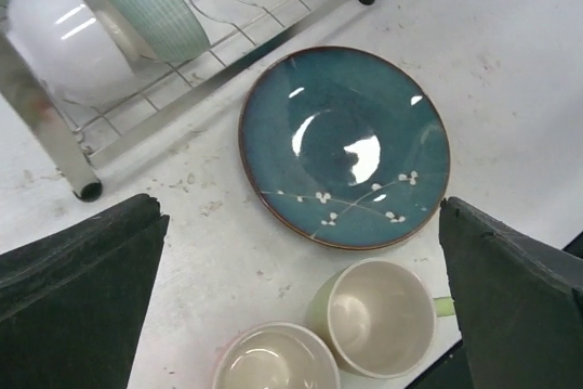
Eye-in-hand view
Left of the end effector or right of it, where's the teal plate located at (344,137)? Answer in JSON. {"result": "right"}
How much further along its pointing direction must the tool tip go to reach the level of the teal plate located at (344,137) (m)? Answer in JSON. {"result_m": 0.233}
